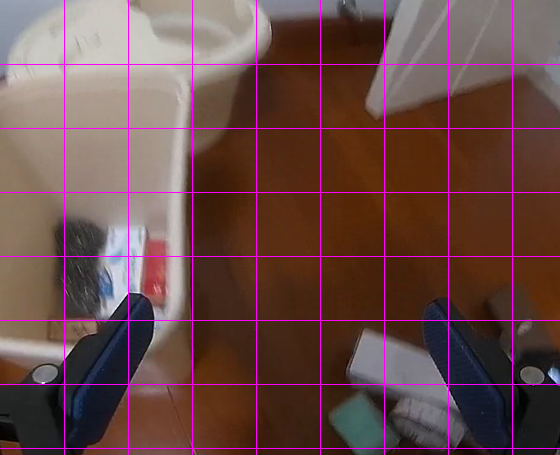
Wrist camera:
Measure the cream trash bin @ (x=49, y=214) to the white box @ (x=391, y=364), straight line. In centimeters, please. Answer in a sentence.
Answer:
The white box @ (x=391, y=364) lies at a distance from the cream trash bin @ (x=49, y=214) of about 42.9 cm.
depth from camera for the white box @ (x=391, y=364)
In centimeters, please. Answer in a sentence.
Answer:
The white box @ (x=391, y=364) has a depth from the camera of 37.1 cm.
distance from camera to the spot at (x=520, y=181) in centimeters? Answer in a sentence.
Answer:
The spot at (x=520, y=181) lies at roughly 64.9 cm from the camera.
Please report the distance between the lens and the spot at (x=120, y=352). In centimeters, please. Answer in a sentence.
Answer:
The depth of the spot at (x=120, y=352) is 8.9 cm.
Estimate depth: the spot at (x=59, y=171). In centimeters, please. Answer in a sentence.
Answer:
Judging by eye, the spot at (x=59, y=171) is 34.1 cm from the camera.
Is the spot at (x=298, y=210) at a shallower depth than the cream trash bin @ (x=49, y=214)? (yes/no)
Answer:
No
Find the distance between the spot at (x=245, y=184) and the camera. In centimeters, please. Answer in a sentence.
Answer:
Looking through the camera, the spot at (x=245, y=184) is about 54.3 cm away.
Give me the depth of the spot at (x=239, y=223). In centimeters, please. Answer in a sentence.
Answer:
The camera's distance to the spot at (x=239, y=223) comes out to 50.4 cm.
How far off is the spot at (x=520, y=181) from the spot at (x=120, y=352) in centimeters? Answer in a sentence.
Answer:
The 3D distance between the spot at (x=120, y=352) and the spot at (x=520, y=181) comes to 80.1 cm.
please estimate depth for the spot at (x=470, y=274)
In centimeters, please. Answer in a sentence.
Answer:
The camera's distance to the spot at (x=470, y=274) comes out to 50.9 cm.
